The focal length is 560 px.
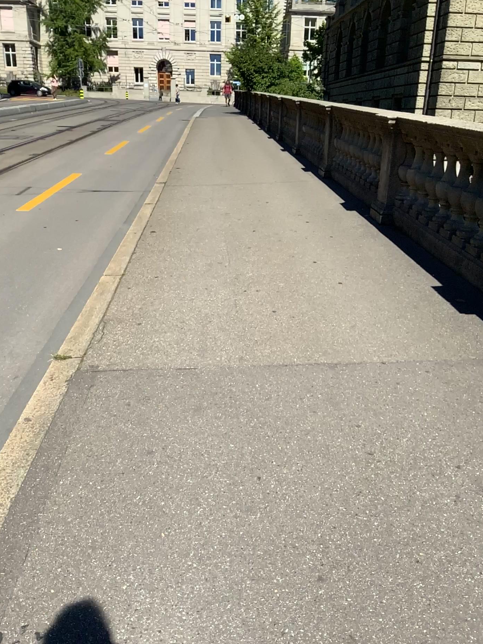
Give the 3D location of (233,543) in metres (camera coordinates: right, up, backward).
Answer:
(-0.02, -0.70, -1.78)

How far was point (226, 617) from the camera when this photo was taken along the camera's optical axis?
1.54 m

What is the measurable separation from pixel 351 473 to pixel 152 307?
191cm

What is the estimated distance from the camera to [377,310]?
3570 millimetres

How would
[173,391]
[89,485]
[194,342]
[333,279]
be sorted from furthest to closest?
[333,279]
[194,342]
[173,391]
[89,485]

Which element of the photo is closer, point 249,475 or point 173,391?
point 249,475

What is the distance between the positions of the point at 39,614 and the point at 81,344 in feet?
5.71

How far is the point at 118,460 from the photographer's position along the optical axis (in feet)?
7.15

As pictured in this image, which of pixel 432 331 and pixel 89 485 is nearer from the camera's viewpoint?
pixel 89 485

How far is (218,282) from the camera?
4016mm

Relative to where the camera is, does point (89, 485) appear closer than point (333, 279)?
Yes

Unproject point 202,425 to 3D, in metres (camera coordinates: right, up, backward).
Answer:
(-0.17, -0.44, -2.39)

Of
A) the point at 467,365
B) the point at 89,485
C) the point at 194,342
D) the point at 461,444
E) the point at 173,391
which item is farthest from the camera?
the point at 194,342

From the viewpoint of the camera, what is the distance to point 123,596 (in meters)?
1.60

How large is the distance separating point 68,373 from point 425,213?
3463mm

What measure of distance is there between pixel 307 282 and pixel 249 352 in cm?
117

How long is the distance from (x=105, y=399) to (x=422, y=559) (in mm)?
1518

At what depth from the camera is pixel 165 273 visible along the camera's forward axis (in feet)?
13.6

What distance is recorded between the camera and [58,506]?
1946 mm

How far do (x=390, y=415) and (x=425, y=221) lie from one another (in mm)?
2892

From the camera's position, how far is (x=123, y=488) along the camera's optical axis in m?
2.03

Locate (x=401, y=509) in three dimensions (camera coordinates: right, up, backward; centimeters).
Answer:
(55, -64, -192)

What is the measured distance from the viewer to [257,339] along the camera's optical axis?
319 centimetres
